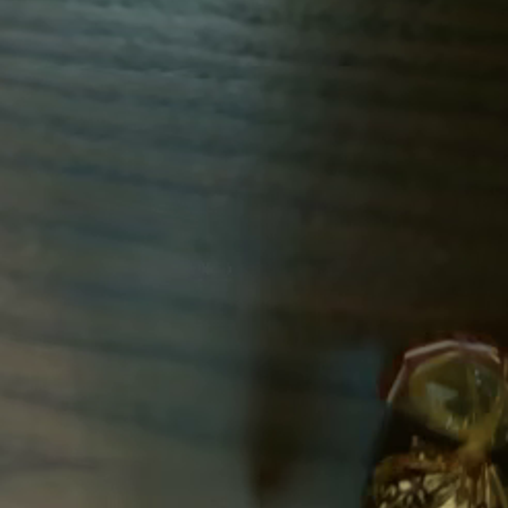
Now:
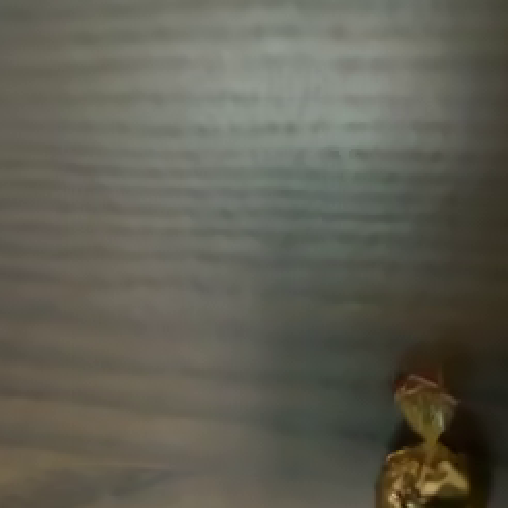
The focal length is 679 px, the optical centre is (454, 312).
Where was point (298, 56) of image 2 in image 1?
out of view
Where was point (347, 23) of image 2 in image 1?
out of view
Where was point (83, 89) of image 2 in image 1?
out of view
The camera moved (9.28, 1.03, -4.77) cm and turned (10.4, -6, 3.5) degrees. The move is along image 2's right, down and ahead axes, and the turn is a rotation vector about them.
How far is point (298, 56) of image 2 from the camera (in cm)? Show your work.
Match in image 1: out of view, so can't triangulate
Estimated depth ≈ 11.7 cm
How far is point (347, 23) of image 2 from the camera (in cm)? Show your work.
Match in image 1: out of view, so can't triangulate
Estimated depth ≈ 11.5 cm
